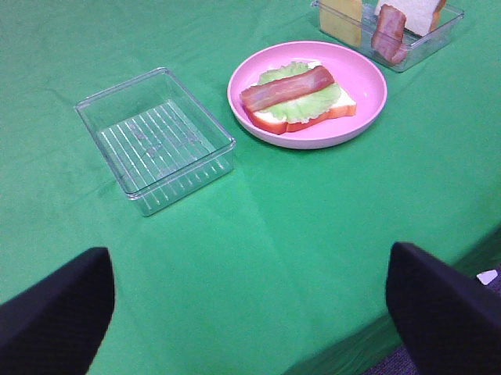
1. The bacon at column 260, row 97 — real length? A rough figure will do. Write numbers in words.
thirteen centimetres
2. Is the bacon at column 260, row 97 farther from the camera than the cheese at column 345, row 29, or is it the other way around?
the cheese
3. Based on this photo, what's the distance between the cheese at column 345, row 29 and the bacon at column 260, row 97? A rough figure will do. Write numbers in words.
twenty-one centimetres
